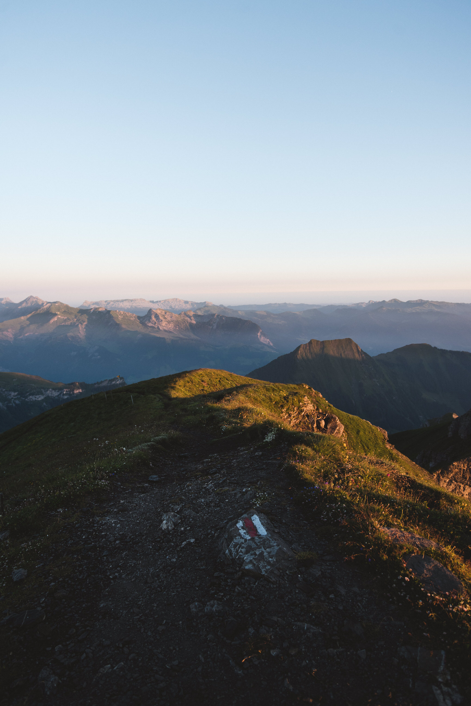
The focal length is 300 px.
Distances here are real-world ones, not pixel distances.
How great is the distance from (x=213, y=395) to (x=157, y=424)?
628 inches

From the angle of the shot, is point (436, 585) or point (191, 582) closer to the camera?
point (436, 585)

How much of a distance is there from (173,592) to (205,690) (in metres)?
2.48

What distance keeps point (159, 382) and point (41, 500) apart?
176 ft

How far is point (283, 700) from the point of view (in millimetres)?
4562

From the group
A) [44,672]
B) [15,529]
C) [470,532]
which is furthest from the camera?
[15,529]

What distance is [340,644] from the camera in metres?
5.20

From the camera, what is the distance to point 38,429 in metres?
58.5

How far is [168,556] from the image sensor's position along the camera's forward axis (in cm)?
860

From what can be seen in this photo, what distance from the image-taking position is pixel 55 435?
50.8 meters

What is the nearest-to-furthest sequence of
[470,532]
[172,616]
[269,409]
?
[172,616] → [470,532] → [269,409]

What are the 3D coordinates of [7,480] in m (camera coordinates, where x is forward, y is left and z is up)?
(26.12, 19.96, -11.13)

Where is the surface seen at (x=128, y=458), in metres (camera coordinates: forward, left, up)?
(17.09, 6.11, -6.02)

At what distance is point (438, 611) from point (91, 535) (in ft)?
32.1

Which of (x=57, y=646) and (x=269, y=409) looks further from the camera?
(x=269, y=409)

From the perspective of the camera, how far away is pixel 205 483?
13.3 meters

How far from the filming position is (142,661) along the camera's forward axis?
17.8 ft

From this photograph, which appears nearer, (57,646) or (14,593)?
(57,646)

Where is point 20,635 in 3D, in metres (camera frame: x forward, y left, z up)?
(6.08, 4.38, -5.75)

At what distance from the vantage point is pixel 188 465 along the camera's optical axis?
17.3 meters

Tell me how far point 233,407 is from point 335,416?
3454 centimetres

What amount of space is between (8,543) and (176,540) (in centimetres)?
542

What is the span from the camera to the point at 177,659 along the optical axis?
17.7 ft
